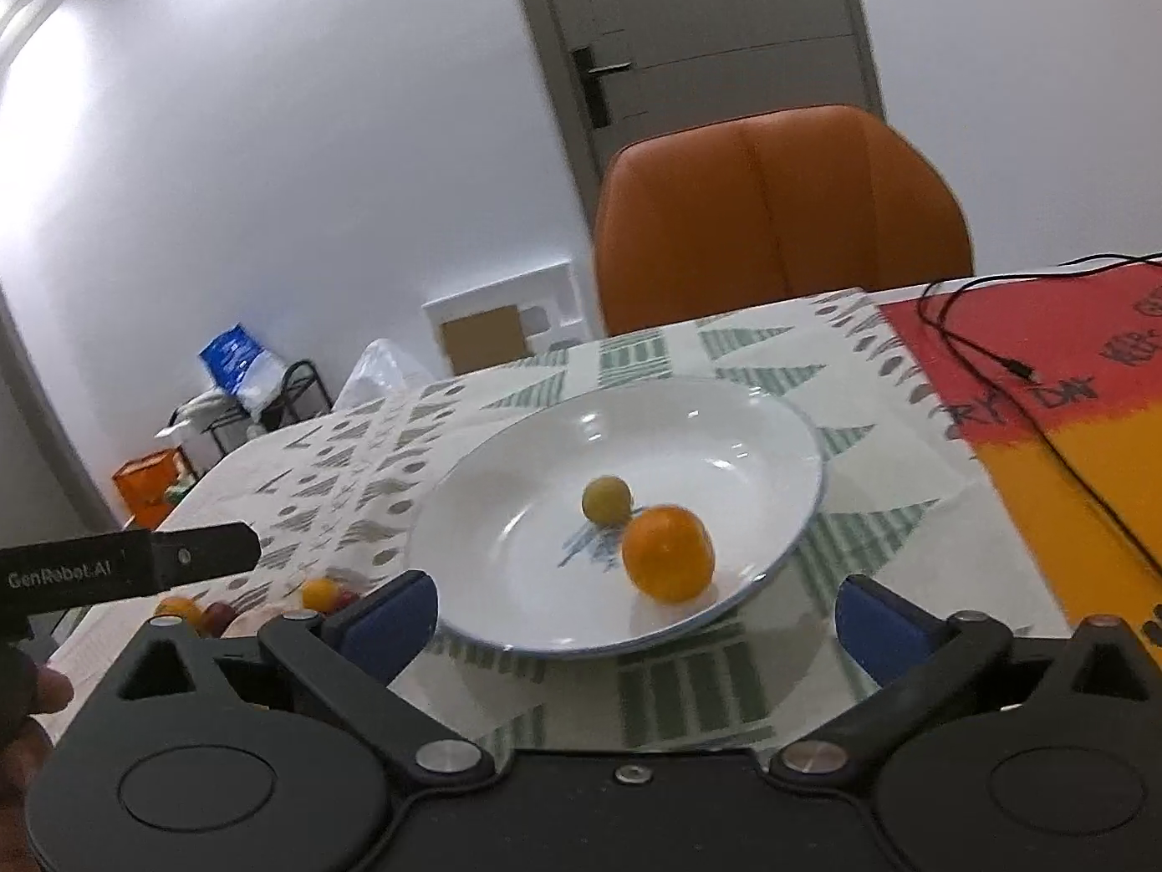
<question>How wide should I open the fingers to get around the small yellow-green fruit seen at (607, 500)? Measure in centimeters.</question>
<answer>2.6 centimeters.</answer>
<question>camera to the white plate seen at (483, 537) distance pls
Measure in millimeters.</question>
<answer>327 millimeters.</answer>
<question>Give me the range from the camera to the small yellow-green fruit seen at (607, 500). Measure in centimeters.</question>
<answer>31.2 centimeters.</answer>
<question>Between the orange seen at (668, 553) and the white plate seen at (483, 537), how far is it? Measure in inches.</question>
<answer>4.9 inches.</answer>
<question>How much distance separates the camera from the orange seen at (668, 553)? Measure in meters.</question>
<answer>0.247 meters.</answer>
